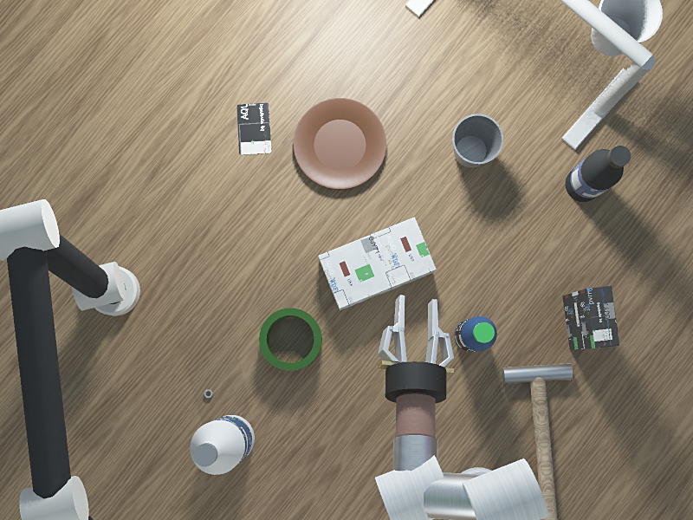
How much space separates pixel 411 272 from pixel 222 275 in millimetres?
316

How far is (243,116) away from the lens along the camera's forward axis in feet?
5.52

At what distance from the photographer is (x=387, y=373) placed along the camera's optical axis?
1.33 metres

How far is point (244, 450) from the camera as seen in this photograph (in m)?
1.48

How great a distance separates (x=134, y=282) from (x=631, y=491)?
2.868ft

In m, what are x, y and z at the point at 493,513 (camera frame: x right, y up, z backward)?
(0.175, -0.301, -1.189)

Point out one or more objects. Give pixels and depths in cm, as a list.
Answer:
- box (591, 318): 148.1 cm
- cup (476, 140): 167.5 cm

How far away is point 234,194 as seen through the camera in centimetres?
167.0

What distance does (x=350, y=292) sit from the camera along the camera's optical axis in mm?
1593

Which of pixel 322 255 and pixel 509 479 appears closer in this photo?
pixel 509 479

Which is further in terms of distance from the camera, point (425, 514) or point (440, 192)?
point (440, 192)

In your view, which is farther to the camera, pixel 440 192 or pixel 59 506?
pixel 440 192

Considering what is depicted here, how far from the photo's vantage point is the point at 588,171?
1525 millimetres

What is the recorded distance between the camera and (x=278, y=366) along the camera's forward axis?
1593 mm

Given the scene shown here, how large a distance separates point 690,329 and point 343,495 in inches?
24.86

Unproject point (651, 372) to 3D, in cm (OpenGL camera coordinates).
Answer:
(50.1, -18.4, -163.9)

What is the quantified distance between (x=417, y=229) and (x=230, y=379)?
0.39 m

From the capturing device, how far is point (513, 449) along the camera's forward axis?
1627 millimetres
